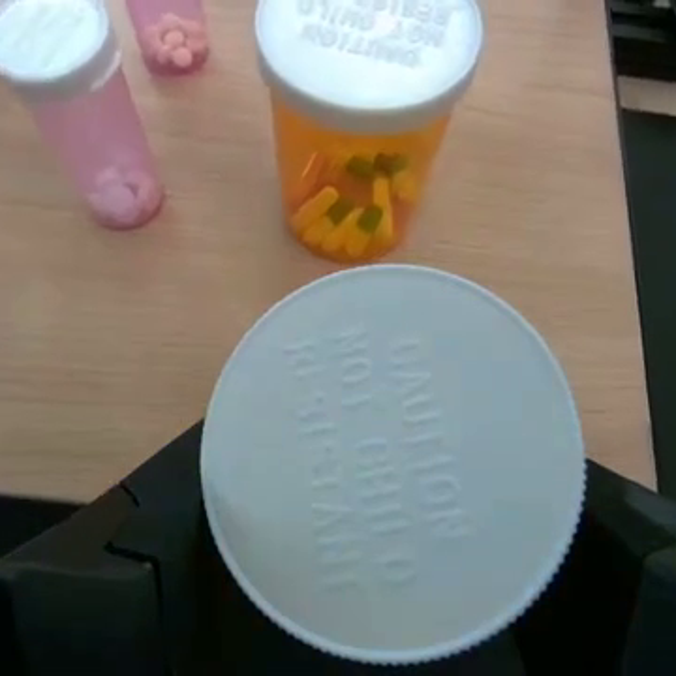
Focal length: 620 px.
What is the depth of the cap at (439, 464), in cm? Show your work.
True span ≈ 4.5 cm
Edge pixels: (201, 464), (583, 464)
Span in pixels = 583 − 201 = 382 px
Depth = focal length × true span ÷ span in pixels = 620 × 4.5 ÷ 382 = 7.3 cm
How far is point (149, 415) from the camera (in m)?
0.16
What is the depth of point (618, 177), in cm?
17.8
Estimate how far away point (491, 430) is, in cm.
7.2
